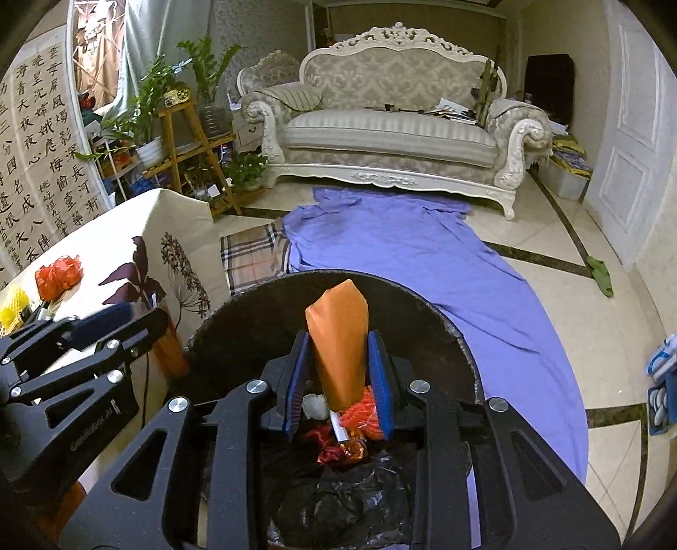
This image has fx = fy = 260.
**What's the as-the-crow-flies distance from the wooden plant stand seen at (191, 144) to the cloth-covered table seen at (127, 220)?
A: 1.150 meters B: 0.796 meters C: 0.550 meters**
A

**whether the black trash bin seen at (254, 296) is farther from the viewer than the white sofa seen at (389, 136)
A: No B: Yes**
A

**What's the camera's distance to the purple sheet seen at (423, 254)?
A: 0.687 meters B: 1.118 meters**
B

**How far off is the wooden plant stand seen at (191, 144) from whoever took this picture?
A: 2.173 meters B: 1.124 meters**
B

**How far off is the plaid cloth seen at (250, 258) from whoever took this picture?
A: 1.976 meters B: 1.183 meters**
B

